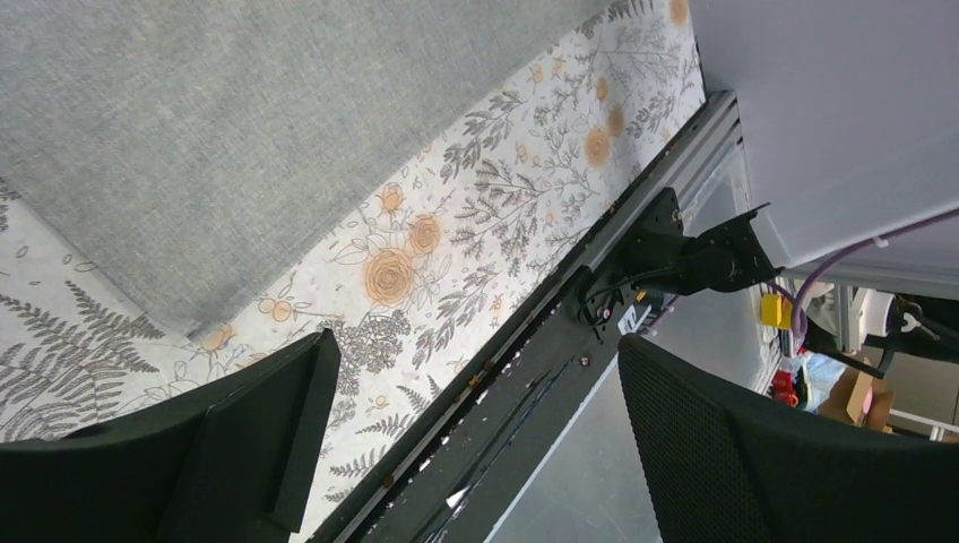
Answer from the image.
fingertip plane to the cloth at x=210, y=121 (cm) = 14.8
the cloth at x=210, y=121 side-to-side offset (cm) = 14.3 left
